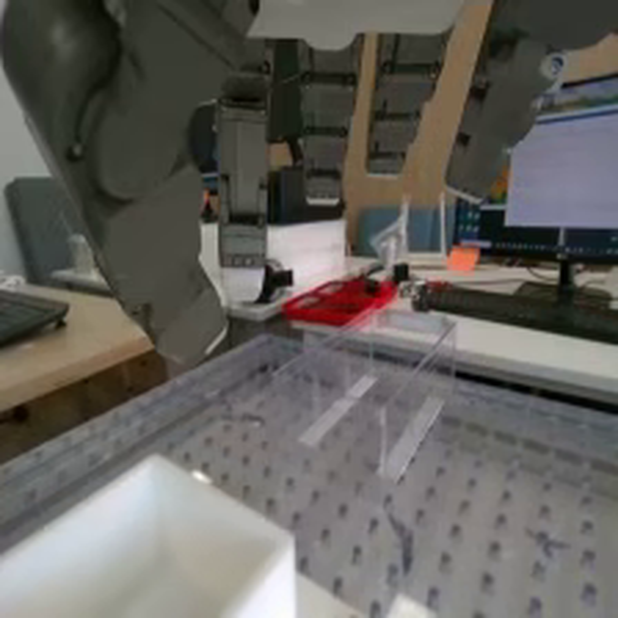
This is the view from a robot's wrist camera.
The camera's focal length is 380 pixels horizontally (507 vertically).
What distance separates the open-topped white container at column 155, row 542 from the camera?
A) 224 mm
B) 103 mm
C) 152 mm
A)
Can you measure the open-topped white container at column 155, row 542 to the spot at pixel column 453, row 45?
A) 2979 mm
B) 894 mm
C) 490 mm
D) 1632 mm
A)
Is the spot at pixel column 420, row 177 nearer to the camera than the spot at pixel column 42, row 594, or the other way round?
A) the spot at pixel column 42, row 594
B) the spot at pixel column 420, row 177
A)
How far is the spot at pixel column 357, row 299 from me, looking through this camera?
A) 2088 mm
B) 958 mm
B)
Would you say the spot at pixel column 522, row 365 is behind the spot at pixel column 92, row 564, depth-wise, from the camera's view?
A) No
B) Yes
B)
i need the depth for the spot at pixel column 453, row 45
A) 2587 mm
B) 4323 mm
A)
